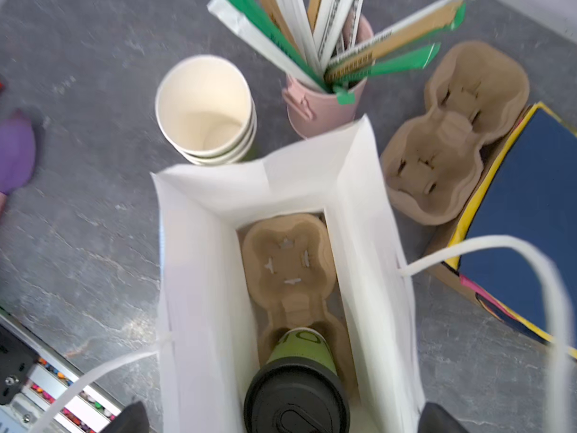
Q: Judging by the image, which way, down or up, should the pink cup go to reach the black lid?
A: down
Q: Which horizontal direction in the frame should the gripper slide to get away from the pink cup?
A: left
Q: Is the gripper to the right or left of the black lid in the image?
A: left
